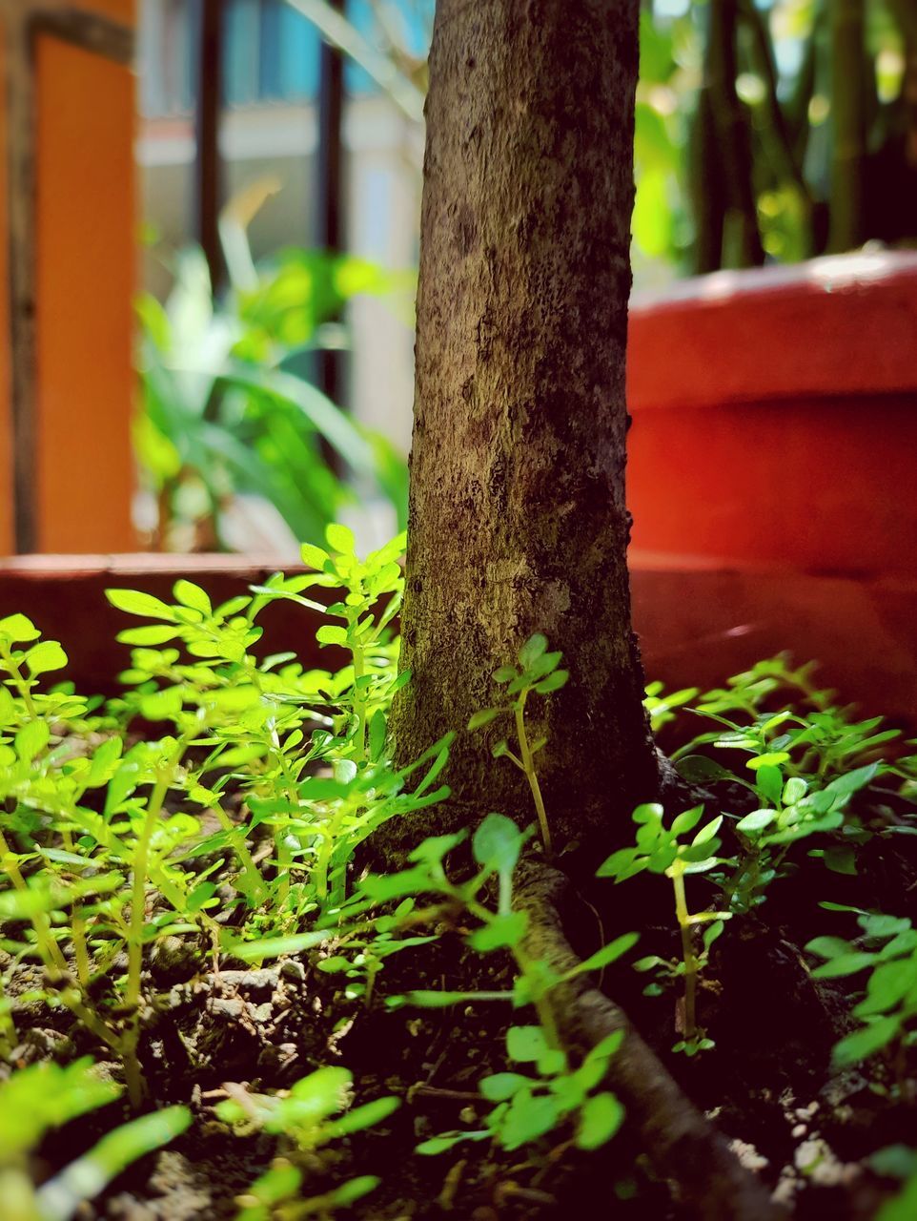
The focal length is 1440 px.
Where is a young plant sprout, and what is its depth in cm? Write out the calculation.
Pixel: (676, 870)
Edge pixels: (661, 806), (700, 1050)
Span in pixels = sqrt((700 - 661)^2 + (1050 - 806)^2) = 247 px
Real span ≈ 5.1 cm
Distance from the camera = focal length * real span / span in pixels = 1440 * 5.1 / 247 = 29.7 cm
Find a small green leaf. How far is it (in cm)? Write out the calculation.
Pixel: (277, 945)
Edge pixels: (227, 953), (332, 934)
Span in pixels = sqrt((332 - 227)^2 + (953 - 934)^2) = 107 px
Real span ≈ 1.9 cm
Distance from the camera = focal length * real span / span in pixels = 1440 * 1.9 / 107 = 25.6 cm
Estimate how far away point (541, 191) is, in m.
0.331
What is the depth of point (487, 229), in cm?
33.5
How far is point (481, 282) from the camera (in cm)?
33.6
